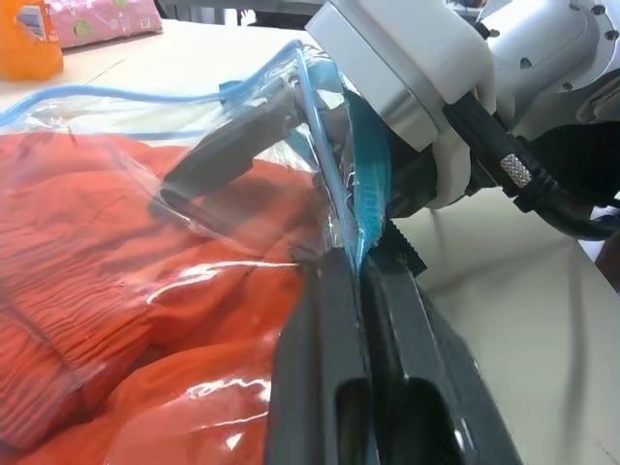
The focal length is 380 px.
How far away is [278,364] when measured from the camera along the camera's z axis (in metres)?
0.06

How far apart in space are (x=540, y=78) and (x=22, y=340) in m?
0.20

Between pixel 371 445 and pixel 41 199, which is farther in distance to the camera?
pixel 41 199

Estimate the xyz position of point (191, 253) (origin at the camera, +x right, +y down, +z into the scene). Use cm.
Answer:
(-4.2, 0.7, 13.4)

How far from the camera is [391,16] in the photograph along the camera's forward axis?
90 millimetres

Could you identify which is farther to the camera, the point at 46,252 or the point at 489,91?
the point at 46,252

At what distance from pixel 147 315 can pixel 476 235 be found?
0.18 metres

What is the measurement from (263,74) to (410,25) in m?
0.07

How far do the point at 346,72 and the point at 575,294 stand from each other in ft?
0.56

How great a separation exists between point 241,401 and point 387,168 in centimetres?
7.2

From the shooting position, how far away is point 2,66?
0.36m

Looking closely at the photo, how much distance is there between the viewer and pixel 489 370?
0.493 ft

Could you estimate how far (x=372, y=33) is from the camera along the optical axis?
9.5 centimetres

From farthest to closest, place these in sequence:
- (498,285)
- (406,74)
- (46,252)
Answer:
1. (498,285)
2. (46,252)
3. (406,74)

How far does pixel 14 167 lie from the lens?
174 mm

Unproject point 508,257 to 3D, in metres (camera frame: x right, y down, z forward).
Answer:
(0.108, 0.012, 0.207)

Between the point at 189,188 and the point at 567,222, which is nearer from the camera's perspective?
the point at 567,222

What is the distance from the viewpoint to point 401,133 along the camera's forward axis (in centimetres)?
10.1

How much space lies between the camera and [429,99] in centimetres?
9.3

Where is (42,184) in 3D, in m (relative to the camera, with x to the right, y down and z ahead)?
(-0.116, -0.022, 0.163)

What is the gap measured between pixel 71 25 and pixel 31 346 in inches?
18.87

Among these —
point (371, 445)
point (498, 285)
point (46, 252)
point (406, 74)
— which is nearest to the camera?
point (371, 445)

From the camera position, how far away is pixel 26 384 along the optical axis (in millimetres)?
103
